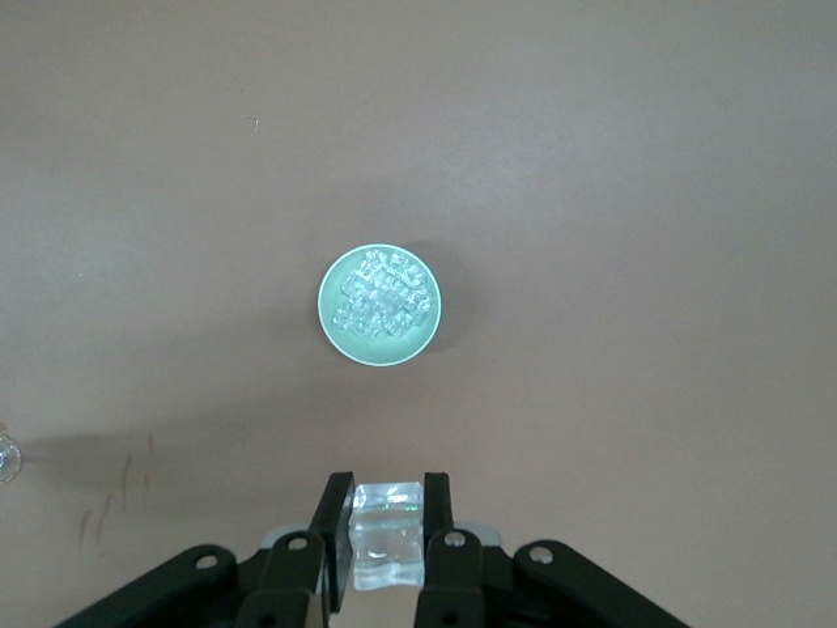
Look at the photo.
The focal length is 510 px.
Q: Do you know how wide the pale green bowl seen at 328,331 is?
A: 13.7cm
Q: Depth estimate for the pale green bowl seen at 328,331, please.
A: 56.4cm
